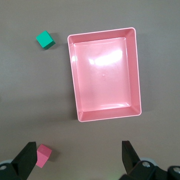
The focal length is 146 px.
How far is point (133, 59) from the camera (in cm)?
55.4
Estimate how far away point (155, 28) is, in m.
0.590
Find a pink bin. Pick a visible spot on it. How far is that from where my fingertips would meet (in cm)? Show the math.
Where the fingertips would meet: pixel (79, 143), depth ≈ 16.4 cm
Pink bin: pixel (137, 71), depth ≈ 53.3 cm
Ahead = object depth - fingertip depth = 53.3 - 16.4 = 36.9 cm
Right of the fingertips ≈ 18.8 cm
Down from the fingertips ≈ -12.9 cm
Straight-line distance = √(ahead² + right² + down²) = √(36.9² + 18.8² + (-12.9)²) = 43.4 cm
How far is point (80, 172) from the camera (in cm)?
69.0
